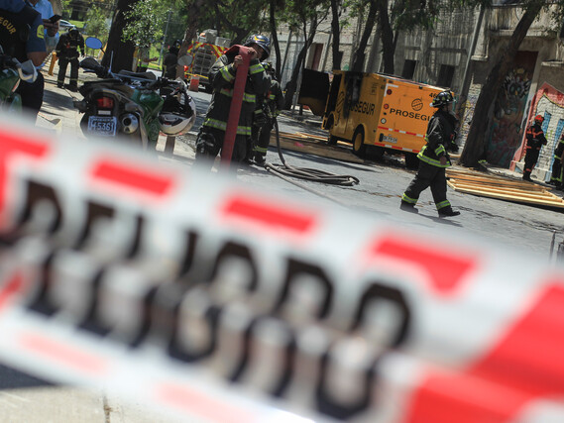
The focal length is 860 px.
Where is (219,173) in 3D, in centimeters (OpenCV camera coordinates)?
(-66, -40, 907)

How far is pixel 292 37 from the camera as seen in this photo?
53.5 m

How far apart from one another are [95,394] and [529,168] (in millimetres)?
22185

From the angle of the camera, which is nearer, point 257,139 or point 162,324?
point 162,324

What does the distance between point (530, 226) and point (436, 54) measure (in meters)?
22.0

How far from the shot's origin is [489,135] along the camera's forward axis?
2938 cm

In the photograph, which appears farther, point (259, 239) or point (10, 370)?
point (10, 370)

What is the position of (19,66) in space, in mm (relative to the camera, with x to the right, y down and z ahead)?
(-1817, -1001, 5957)

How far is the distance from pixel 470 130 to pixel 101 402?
21965mm

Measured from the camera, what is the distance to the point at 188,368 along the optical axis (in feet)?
6.13

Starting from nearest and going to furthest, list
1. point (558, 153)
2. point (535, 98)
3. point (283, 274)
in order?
point (283, 274)
point (558, 153)
point (535, 98)

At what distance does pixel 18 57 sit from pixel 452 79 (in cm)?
2786

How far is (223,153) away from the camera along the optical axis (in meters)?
9.06

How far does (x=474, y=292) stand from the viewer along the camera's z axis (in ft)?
5.29

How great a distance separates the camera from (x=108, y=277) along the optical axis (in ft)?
6.34

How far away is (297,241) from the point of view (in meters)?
1.75

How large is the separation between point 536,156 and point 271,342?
23.5m

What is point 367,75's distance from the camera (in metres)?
21.5

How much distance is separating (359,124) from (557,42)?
845cm

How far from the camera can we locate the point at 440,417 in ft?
5.27

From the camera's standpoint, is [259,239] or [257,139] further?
[257,139]

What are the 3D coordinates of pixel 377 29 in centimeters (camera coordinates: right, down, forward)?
(422, -809, 3811)

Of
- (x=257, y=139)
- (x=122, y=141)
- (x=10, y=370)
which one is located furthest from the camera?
(x=257, y=139)
